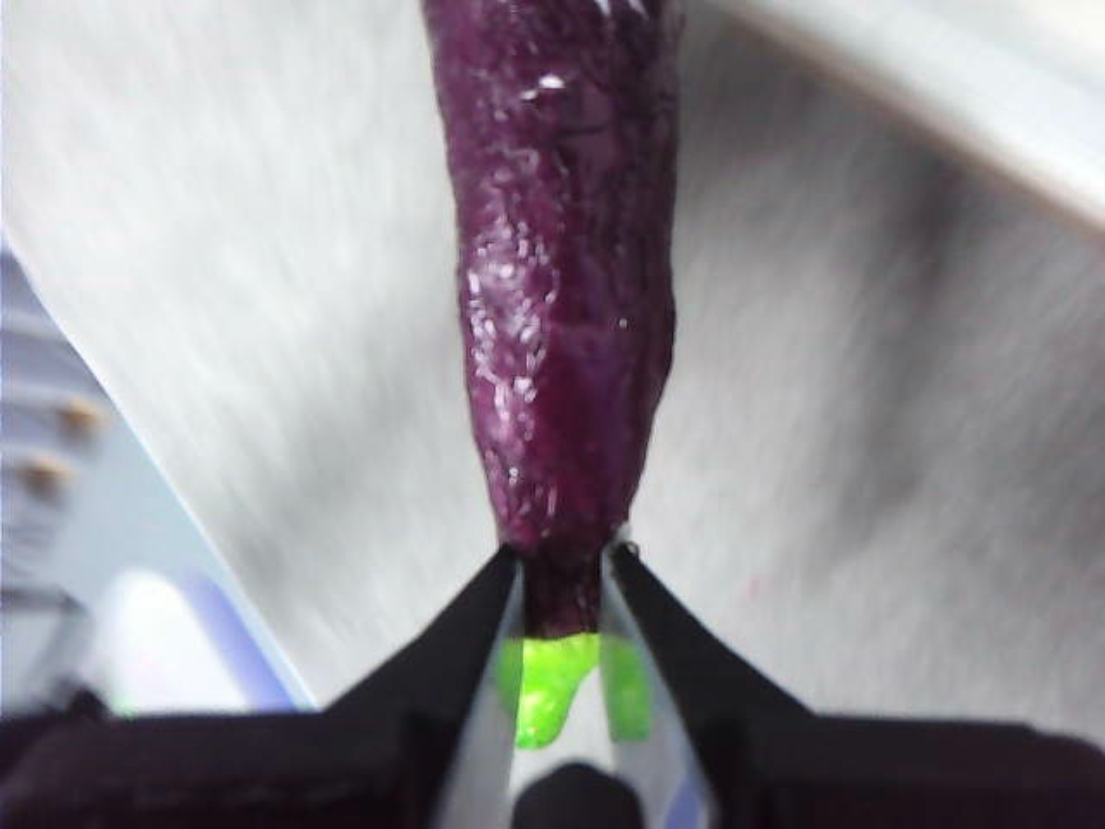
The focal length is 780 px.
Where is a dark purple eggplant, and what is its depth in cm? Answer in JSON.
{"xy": [555, 87], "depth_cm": 10.1}
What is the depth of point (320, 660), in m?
0.29
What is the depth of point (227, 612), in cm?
31.6
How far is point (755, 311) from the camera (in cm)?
22.9
